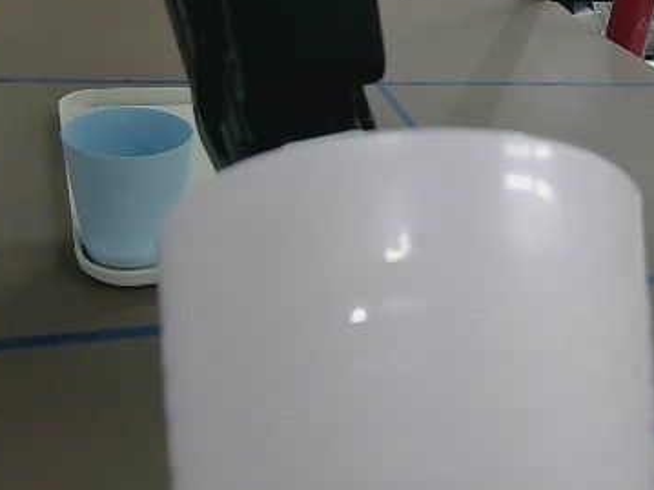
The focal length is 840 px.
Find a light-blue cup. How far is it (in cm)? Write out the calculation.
Position in the image: (126, 208)
Endpoints: (127, 108), (127, 268)
Span in the image = 268 - 108 = 160 px
Real span ~ 10.2 cm
Distance = focal length * real span / span in the image = 840 * 10.2 / 160 = 53.5 cm
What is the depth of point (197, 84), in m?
0.204
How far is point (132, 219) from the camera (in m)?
0.506
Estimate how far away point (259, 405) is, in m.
0.114
